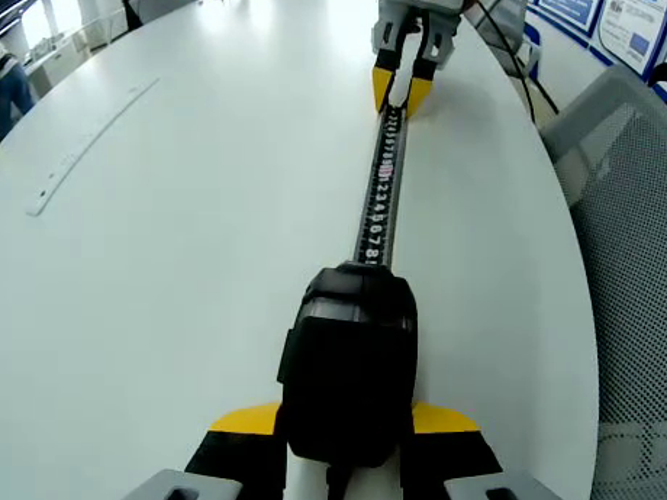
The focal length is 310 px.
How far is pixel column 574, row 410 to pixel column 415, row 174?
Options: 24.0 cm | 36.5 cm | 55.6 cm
24.0 cm
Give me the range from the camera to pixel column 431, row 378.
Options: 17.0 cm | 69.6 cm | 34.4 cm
17.0 cm
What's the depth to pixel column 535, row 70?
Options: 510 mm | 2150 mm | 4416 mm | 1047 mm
2150 mm
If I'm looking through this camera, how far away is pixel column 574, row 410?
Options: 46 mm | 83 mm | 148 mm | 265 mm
148 mm
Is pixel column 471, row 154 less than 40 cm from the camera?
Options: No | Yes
Yes
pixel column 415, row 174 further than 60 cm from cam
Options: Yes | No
No
